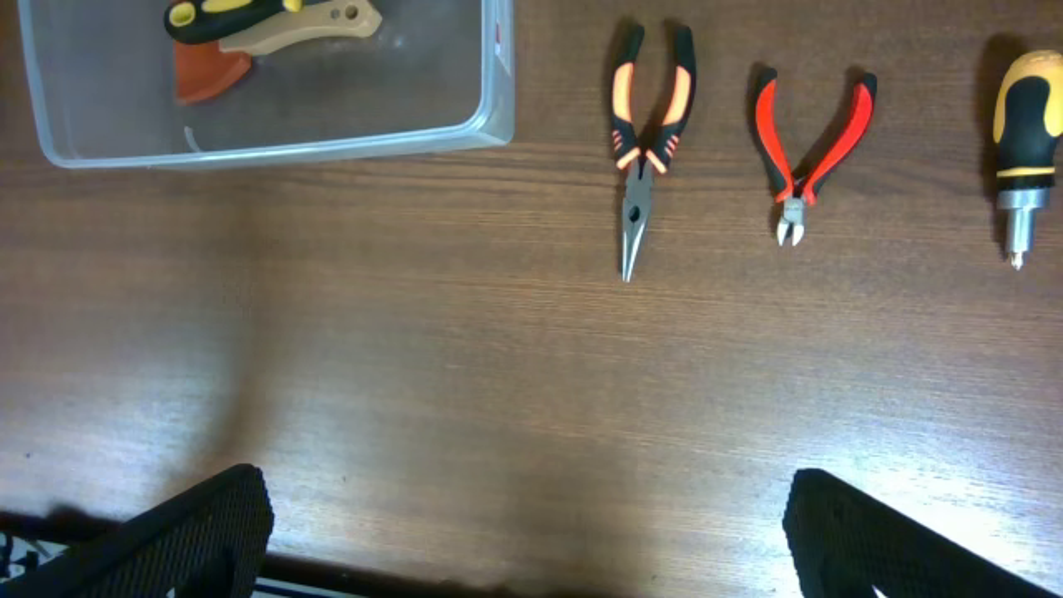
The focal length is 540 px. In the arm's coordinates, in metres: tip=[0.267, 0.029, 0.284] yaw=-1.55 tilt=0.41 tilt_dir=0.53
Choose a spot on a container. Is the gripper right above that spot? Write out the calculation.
Container: pixel (407, 90)
Where the gripper would land: (615, 315)
Offset right in the picture: about -0.156 m
Offset up in the picture: about 0.165 m
Picture right, in the arm's axes = (cos(yaw), sin(yaw)) = (cos(-1.55), sin(-1.55)) = (0.021, -1.000)
Picture up, in the arm's axes = (-sin(yaw), cos(yaw)) = (1.000, 0.021)
Move = offset right * picture right + offset up * picture up = -0.156 * (0.021, -1.000) + 0.165 * (1.000, 0.021) = (0.162, 0.159) m
Target = tip + move = (0.267, 0.029) + (0.162, 0.159) = (0.429, 0.188) m
Distance to move = sqrt(0.162^2 + 0.159^2) = 0.227 m
Lined up (within 0.02 m)? 0.227 >= 0.02, so no
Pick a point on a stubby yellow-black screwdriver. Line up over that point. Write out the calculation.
Stubby yellow-black screwdriver: pixel (1027, 122)
Where the gripper would land: (615, 315)
Offset right in the picture: about 0.228 m
Offset up in the picture: about 0.117 m
Picture right, in the arm's axes = (cos(yaw), sin(yaw)) = (cos(-1.55), sin(-1.55)) = (0.021, -1.000)
Picture up, in the arm's axes = (-sin(yaw), cos(yaw)) = (1.000, 0.021)
Move = offset right * picture right + offset up * picture up = 0.228 * (0.021, -1.000) + 0.117 * (1.000, 0.021) = (0.122, -0.226) m
Target = tip + move = (0.267, 0.029) + (0.122, -0.226) = (0.389, -0.197) m
Distance to move = sqrt(0.122^2 + (-0.226)^2) = 0.257 m
Already lined up (within 0.02 m)? 0.257 >= 0.02, so no
